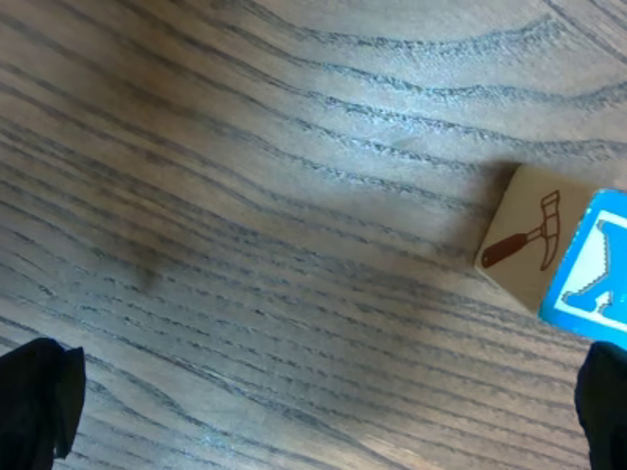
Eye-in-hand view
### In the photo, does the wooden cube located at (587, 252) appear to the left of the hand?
No.

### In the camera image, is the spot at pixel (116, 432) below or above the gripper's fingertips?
The spot at pixel (116, 432) appears below the gripper's fingertips in the camera image.

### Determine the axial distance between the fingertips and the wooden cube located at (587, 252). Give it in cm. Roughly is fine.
Roughly 2 centimetres ahead of the tips.

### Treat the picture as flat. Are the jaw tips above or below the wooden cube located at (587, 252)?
The jaw tips appear below the wooden cube located at (587, 252) in the picture.

